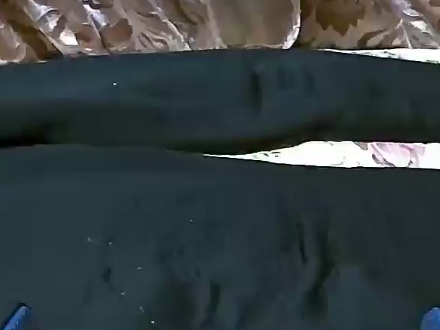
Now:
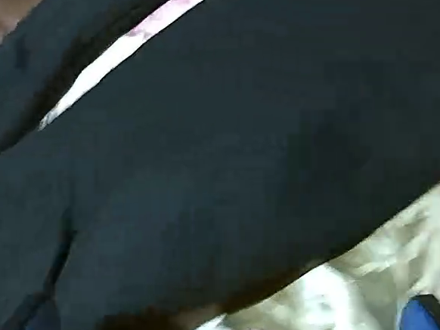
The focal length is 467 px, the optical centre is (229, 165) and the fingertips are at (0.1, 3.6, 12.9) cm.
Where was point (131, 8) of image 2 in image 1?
[368, 127]
